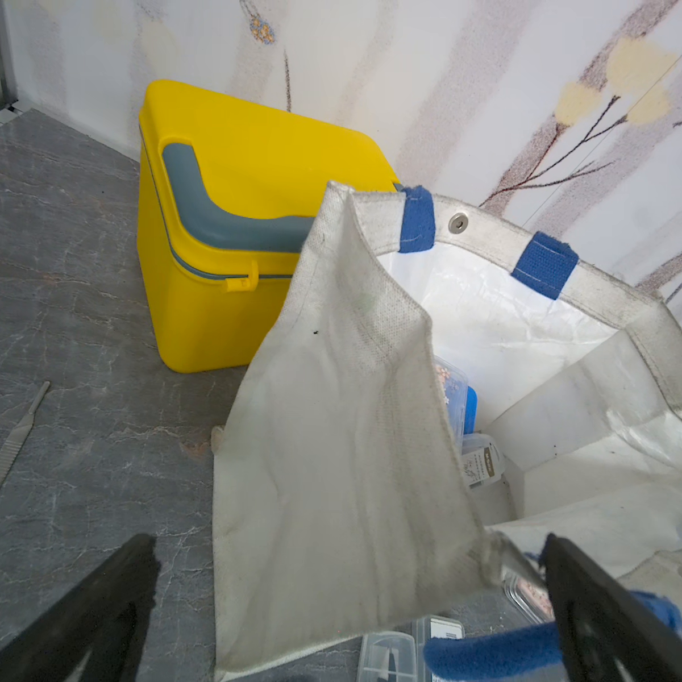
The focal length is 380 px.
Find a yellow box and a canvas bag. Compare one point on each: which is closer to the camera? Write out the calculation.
Yellow box: at (250, 162), depth: about 25.6 cm
Canvas bag: at (507, 302), depth: about 30.0 cm
Depths: 25.6 < 30.0
Closer: yellow box
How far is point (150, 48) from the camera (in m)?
0.38
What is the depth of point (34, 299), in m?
0.29
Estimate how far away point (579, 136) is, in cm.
39.7
